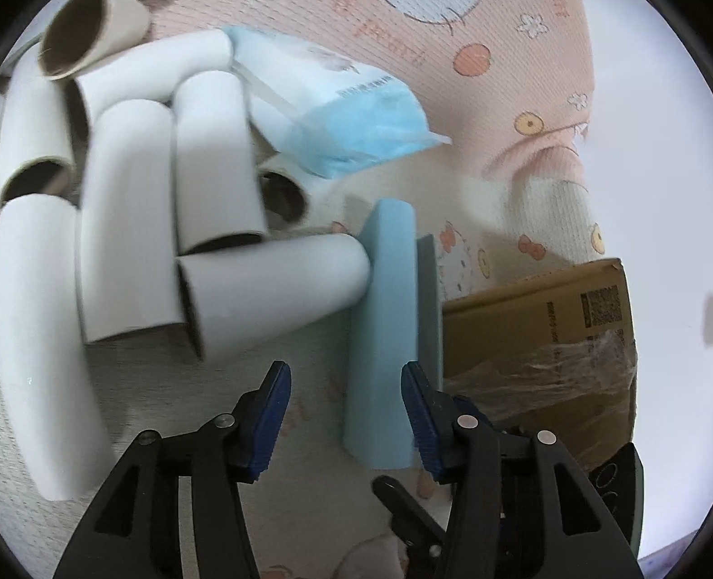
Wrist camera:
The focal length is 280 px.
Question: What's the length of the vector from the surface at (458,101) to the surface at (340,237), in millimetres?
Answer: Best guess: 279 mm.

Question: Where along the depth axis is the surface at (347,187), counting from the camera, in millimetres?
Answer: The depth is 210 mm.

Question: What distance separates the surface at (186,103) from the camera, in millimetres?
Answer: That's 91 mm.

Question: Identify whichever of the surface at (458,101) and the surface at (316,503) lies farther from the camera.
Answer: The surface at (458,101) sits farther back.

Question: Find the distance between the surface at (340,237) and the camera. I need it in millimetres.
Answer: Maybe 155 mm.

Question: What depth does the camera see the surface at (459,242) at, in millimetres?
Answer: Estimated at 365 mm.

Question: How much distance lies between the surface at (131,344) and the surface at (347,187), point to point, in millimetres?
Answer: Just about 183 mm.

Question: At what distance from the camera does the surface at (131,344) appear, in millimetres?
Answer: Around 84 mm.

